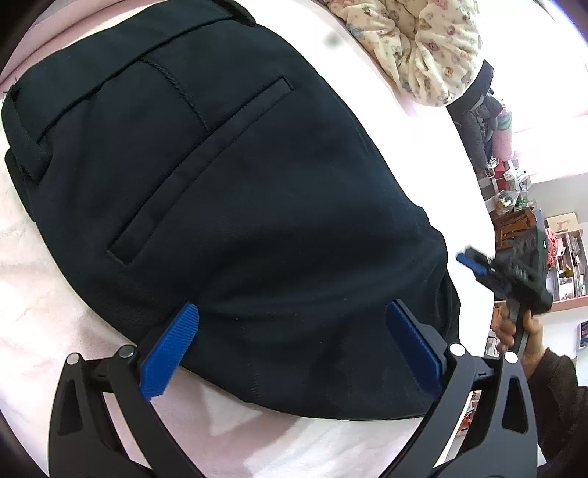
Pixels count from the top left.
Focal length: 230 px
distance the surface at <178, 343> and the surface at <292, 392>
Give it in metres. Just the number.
0.091
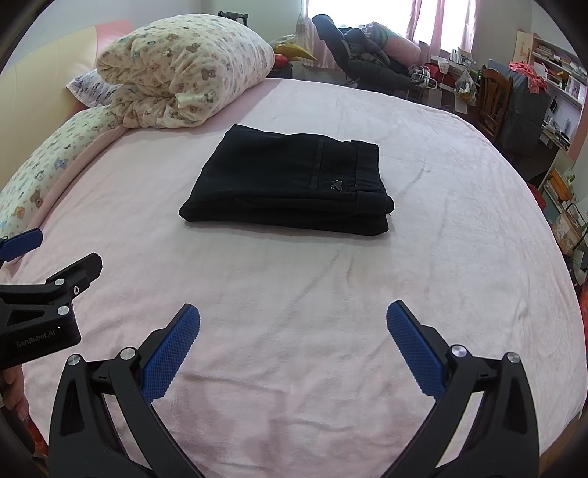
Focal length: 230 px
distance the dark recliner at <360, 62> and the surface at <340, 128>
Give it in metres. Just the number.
0.970
